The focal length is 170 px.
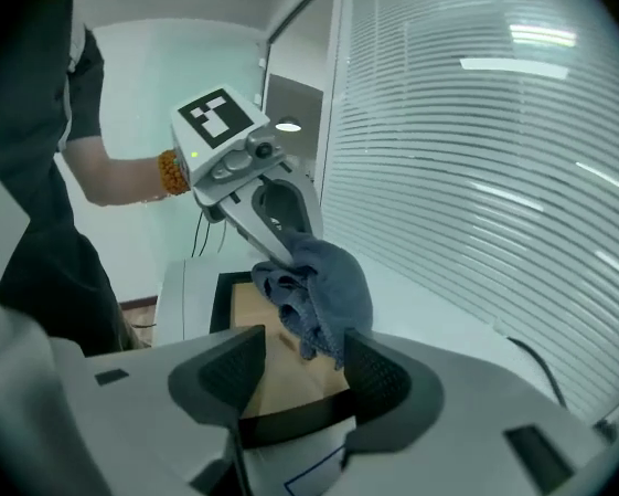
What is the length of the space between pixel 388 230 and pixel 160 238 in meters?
1.489

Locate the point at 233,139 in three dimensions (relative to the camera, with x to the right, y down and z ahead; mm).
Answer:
(-65, -93, 121)

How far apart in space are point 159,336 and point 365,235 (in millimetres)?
495

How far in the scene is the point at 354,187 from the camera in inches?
19.49

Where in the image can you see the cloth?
(322, 284)

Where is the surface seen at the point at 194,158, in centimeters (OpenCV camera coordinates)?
(-8.9, -7.0, 10.6)

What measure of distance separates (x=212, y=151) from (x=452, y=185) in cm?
42.3

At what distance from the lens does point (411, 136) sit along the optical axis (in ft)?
1.084

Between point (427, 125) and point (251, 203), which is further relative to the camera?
point (427, 125)

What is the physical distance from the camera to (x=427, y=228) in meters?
0.339

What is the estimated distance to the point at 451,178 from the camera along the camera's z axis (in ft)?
0.918

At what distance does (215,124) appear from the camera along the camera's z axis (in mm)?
112

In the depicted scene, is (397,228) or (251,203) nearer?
(251,203)

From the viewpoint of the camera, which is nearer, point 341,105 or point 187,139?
point 187,139

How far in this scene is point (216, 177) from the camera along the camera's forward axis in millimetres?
132

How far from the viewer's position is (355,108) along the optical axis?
43.4cm

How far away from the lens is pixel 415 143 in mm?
327

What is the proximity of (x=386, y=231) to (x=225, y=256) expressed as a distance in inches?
15.44
